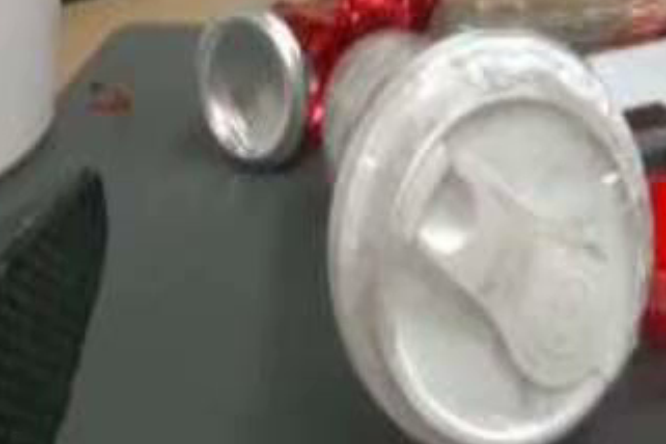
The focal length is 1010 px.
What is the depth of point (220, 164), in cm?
46.5
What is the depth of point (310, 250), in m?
0.401
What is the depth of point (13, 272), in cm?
9.7
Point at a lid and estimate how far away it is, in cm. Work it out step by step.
Position in the image: (492, 239)
Edges: (328, 246), (650, 246)
Span in pixels = 650 − 328 = 322 px
Physical span ≈ 8.8 cm
Depth = focal length × physical span ÷ span in pixels = 1010 × 8.8 ÷ 322 = 27.6 cm
